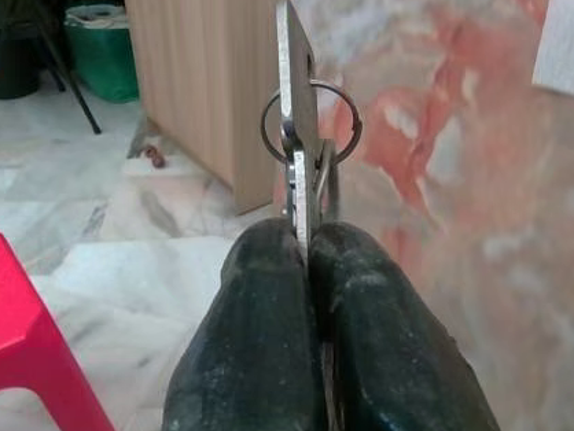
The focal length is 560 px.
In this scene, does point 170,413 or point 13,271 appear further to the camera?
point 13,271

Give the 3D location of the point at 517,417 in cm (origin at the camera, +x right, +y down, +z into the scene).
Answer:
(12.4, 11.0, 28.8)

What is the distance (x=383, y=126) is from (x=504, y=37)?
0.09 metres

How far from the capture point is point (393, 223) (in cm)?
32.7

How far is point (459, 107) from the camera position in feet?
0.88

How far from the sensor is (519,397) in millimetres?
283

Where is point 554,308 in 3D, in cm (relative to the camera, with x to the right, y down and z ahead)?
(12.4, 4.4, 25.2)

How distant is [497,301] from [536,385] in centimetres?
4.6

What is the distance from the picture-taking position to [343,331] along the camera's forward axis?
6.5cm

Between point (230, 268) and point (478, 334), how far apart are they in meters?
0.25

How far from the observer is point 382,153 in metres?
0.32

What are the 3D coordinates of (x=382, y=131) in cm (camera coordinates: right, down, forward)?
(5.4, -4.7, 31.5)

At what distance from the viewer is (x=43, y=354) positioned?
63.7 cm

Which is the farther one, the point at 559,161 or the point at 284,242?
the point at 559,161

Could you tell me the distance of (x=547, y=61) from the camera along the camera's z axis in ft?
0.74

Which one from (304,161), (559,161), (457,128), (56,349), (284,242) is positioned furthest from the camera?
(56,349)

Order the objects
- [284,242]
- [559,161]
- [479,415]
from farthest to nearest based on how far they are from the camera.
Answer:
1. [559,161]
2. [284,242]
3. [479,415]

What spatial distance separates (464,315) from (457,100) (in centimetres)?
11.6

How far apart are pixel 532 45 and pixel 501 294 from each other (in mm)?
119

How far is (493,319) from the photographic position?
0.28 m

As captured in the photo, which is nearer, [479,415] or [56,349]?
[479,415]

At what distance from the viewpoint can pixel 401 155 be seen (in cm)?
30.8

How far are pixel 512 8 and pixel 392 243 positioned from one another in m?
0.15
